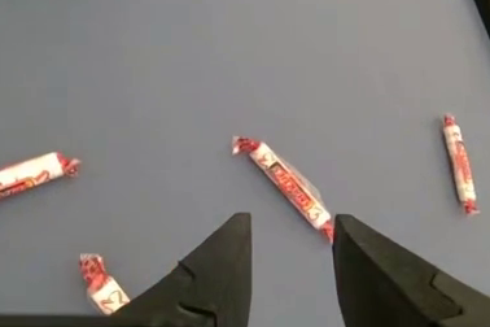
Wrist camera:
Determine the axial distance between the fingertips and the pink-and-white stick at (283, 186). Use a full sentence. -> For the fingertips to be even with the pink-and-white stick at (283, 186), the arm must advance 0.141 metres.
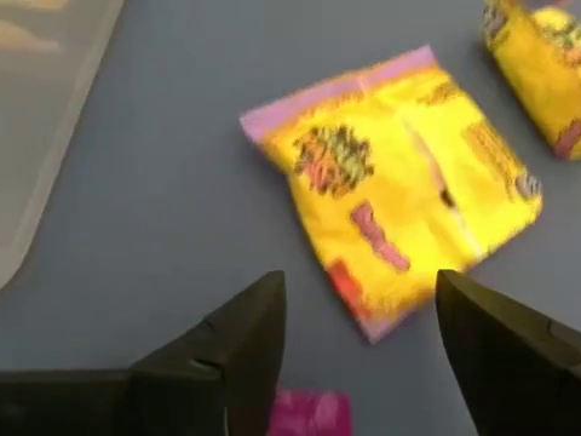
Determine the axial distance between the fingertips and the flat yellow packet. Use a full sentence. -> For the fingertips to be even with the flat yellow packet, the arm must advance 0.020 metres.
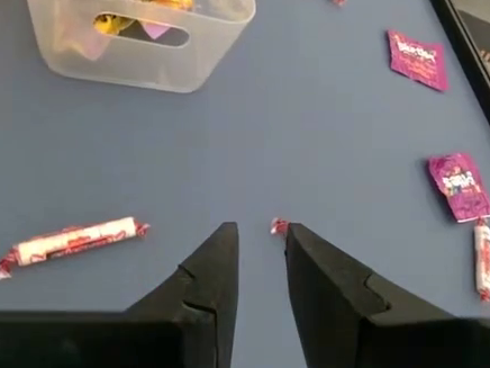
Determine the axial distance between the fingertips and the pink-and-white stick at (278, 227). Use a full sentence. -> For the fingertips to be even with the pink-and-white stick at (278, 227), the arm must advance 0.140 metres.
